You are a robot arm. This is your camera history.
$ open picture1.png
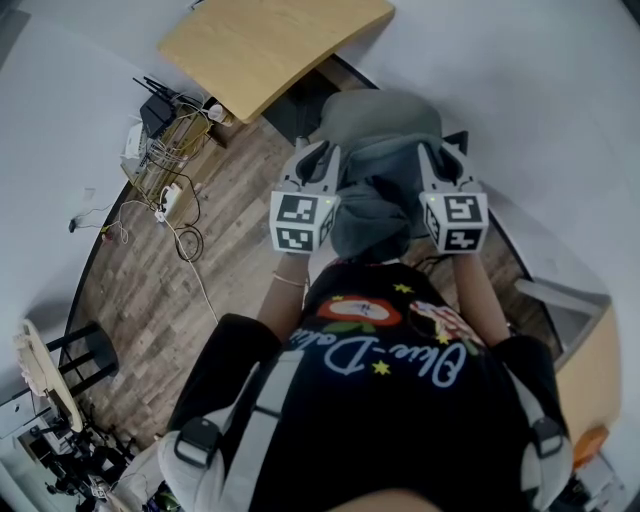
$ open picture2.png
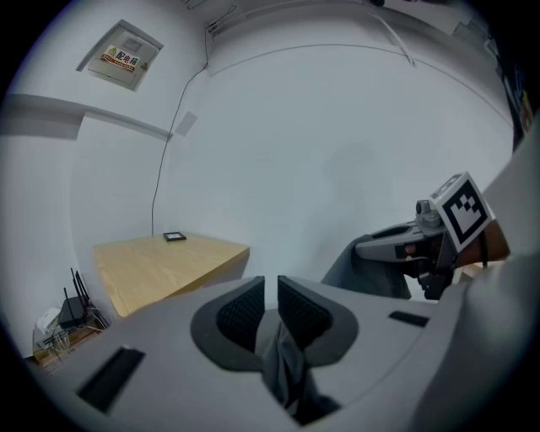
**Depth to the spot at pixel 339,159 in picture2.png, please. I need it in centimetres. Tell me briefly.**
52.8 cm from the camera.

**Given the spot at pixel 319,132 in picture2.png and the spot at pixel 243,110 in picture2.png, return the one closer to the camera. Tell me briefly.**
Should be the spot at pixel 319,132 in picture2.png.

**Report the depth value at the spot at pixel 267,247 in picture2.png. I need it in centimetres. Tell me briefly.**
It's 66.7 cm away.

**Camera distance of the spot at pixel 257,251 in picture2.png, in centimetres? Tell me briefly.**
Maybe 68.7 cm.

